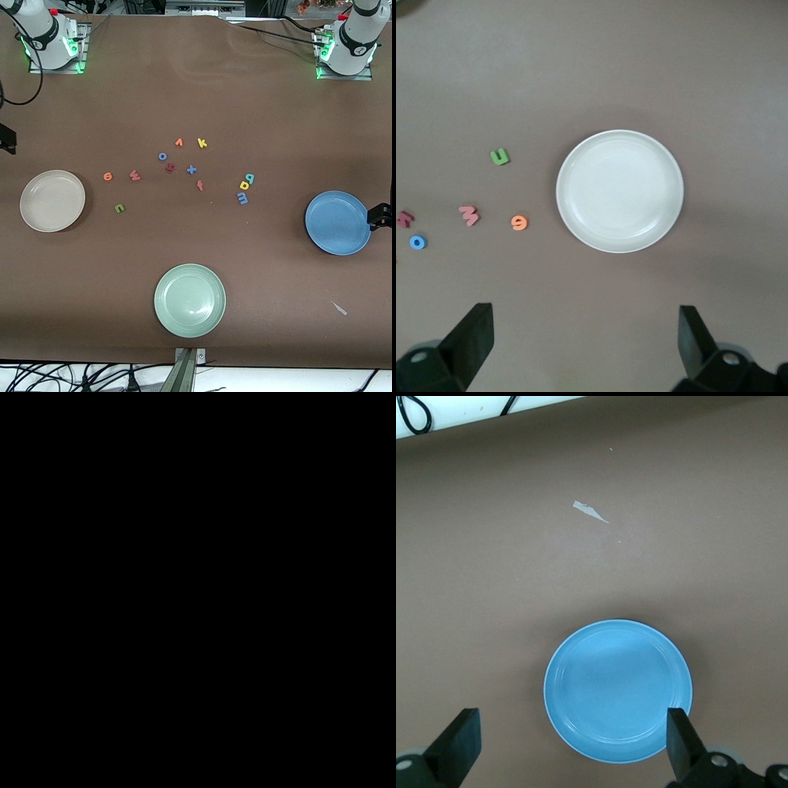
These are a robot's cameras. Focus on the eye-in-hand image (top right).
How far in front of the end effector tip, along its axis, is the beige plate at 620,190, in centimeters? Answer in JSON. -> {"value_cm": 35.7}
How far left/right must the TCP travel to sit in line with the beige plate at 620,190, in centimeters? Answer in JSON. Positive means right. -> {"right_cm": 3.1}
